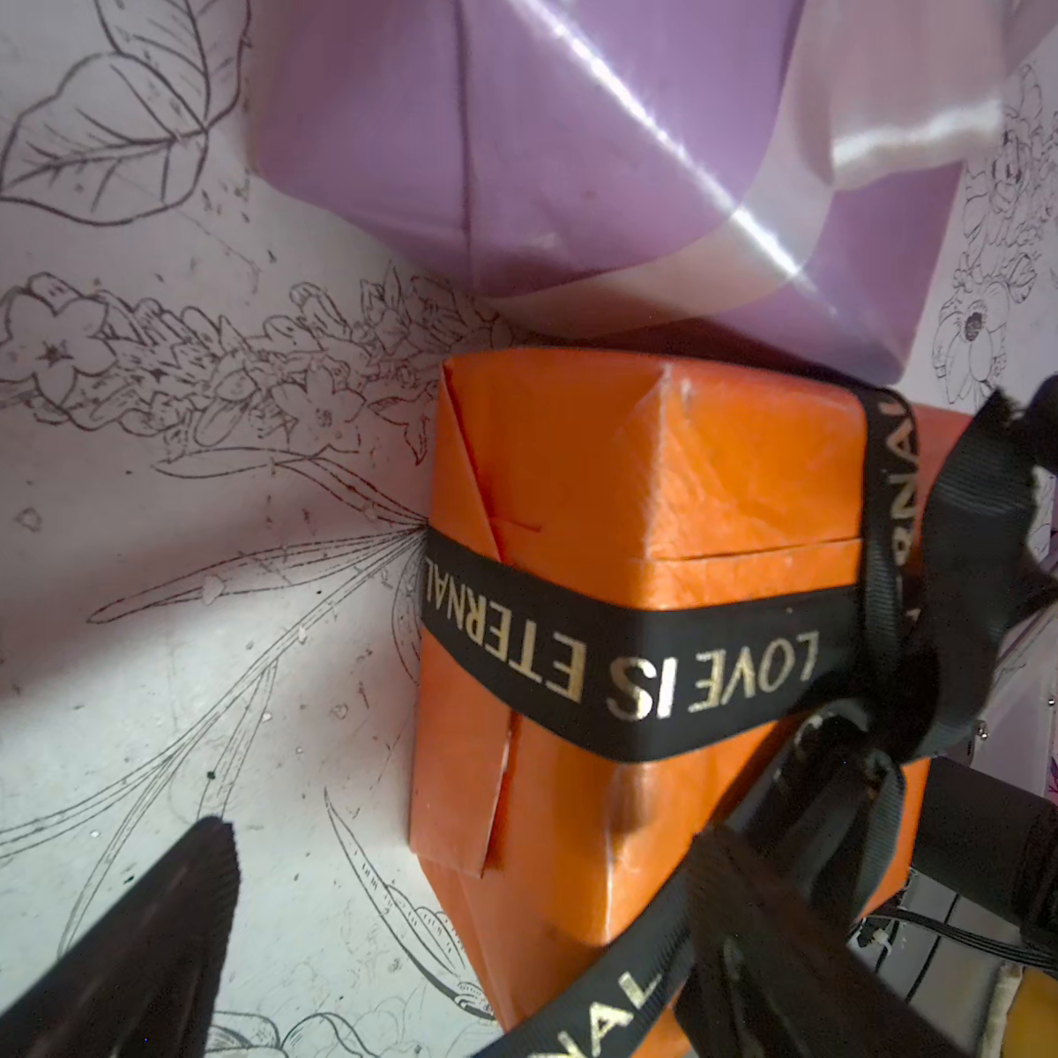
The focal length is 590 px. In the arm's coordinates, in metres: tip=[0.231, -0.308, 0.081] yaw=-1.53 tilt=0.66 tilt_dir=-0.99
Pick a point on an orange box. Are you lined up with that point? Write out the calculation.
Orange box: at (662, 482)
Spot straight below the gripper: (317, 693)
Error right in the image ≈ 0.033 m
Error up in the image ≈ 0.055 m
Image right, in the arm's axes = (cos(yaw), sin(yaw)) = (cos(-1.53), sin(-1.53)) = (0.041, -0.999)
Image up, in the arm's axes = (-sin(yaw), cos(yaw)) = (0.999, 0.041)
Move = error right × image right + error up × image up = 0.033 × (0.041, -0.999) + 0.055 × (0.999, 0.041) = (0.056, -0.031) m
New position = tip + move = (0.231, -0.308) + (0.056, -0.031) = (0.287, -0.339) m
Distance to move = √(0.056² + (-0.031)²) = 0.064 m
Lined up (within 0.02 m)? 0.064 ≥ 0.02, so no
